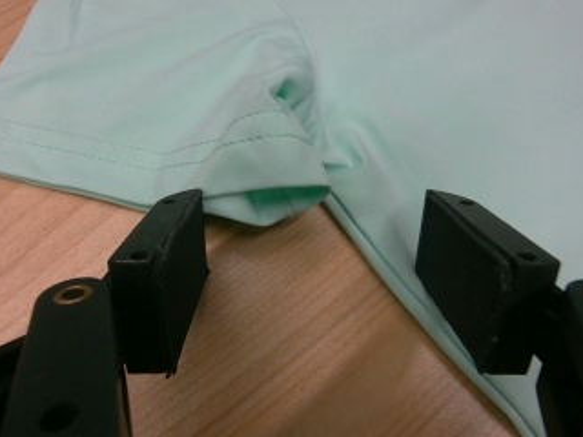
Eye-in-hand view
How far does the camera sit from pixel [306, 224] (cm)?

11.2

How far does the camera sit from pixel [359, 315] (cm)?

10.3

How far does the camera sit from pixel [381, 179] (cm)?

10.6

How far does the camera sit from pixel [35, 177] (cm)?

11.5

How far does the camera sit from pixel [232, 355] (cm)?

9.7

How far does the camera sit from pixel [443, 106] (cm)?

13.3

